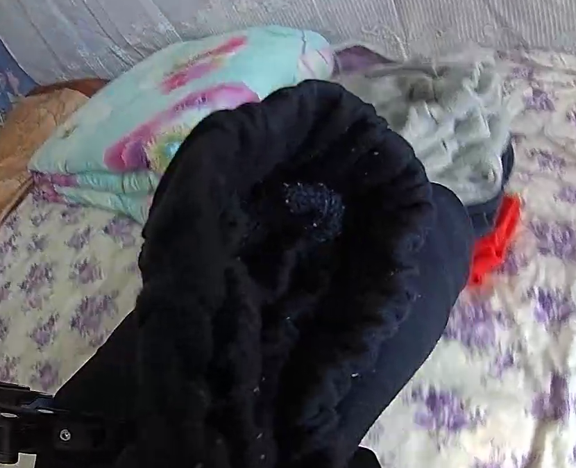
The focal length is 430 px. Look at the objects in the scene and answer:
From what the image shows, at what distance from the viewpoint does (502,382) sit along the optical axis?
318 mm

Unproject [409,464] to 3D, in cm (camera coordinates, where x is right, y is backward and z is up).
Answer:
(9.7, -28.6, -17.1)

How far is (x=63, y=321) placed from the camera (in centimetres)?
47.5

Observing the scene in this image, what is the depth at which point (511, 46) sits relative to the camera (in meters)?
0.557

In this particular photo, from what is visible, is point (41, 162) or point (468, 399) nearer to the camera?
point (468, 399)

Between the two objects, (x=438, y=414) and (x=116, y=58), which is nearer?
(x=438, y=414)

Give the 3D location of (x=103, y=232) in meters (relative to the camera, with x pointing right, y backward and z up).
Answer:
(-0.270, -0.597, 0.007)

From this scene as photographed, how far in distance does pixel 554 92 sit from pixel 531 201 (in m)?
0.182

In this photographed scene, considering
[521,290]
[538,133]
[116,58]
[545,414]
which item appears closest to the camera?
[545,414]

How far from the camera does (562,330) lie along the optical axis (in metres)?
0.339

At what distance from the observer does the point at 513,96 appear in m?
0.534

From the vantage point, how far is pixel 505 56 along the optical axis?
55.4cm

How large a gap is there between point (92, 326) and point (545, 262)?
1.676 feet

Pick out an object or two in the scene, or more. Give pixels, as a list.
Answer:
- pants [282, 329]

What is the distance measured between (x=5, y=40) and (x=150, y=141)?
2.913 ft

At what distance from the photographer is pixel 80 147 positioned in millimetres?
630

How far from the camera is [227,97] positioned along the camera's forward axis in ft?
1.945

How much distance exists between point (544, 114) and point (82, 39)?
3.317 ft
